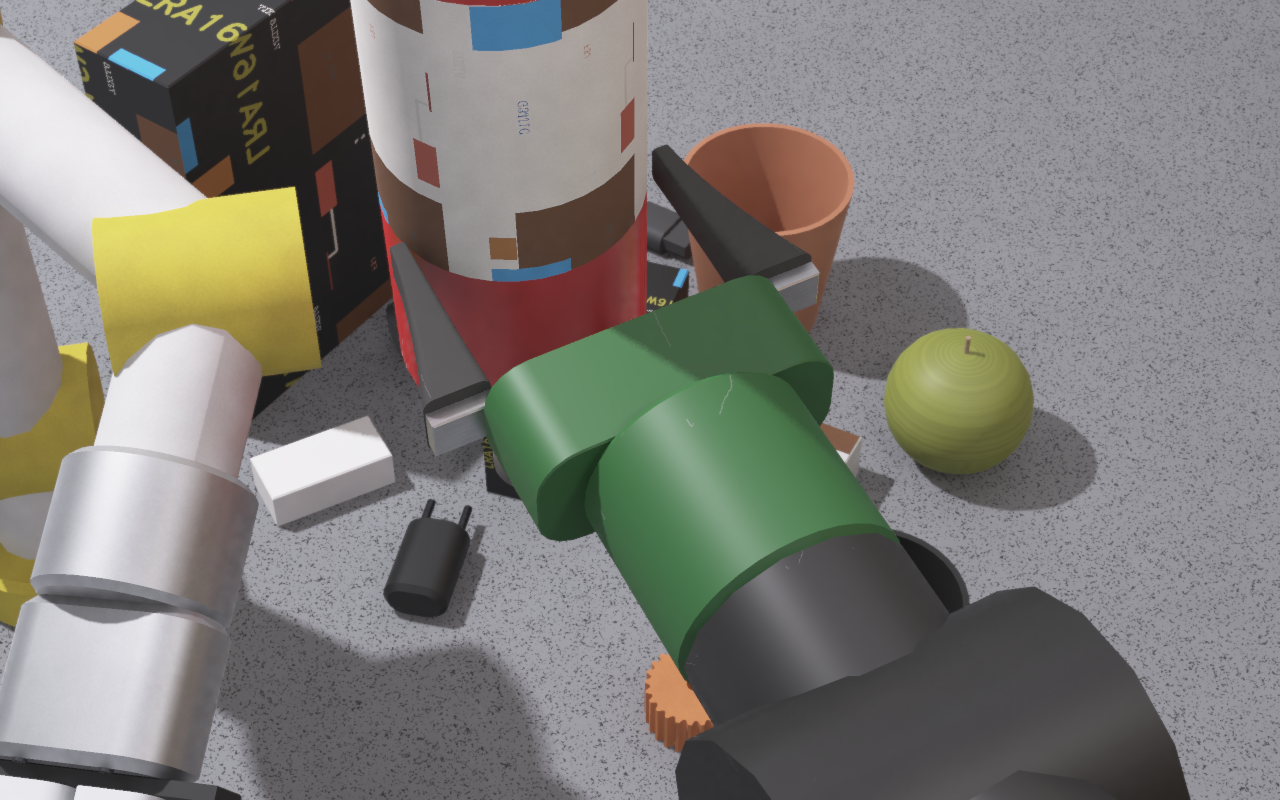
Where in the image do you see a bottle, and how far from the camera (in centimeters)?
(512, 164), 62.9 centimeters

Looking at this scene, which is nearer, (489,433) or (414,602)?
(489,433)

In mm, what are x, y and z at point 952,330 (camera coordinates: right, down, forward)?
(157, -35, 1073)

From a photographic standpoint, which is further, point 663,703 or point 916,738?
point 663,703

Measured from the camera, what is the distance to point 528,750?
38.30 inches

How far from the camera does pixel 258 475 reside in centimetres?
106.4

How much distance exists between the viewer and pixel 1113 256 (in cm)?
120.7

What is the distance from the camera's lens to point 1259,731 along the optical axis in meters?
0.98

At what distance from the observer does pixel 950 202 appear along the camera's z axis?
1.24 metres

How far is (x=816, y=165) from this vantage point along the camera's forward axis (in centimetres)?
113.8

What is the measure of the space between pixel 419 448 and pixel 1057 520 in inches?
12.87

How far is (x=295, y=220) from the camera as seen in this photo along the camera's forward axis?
2.440 feet

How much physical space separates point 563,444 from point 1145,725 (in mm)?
179

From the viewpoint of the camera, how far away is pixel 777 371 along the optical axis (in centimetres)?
62.3

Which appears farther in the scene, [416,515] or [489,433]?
[416,515]

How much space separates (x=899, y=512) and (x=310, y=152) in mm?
345

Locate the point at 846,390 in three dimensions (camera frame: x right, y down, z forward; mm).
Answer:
(110, -5, 1133)

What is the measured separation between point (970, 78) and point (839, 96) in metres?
0.08
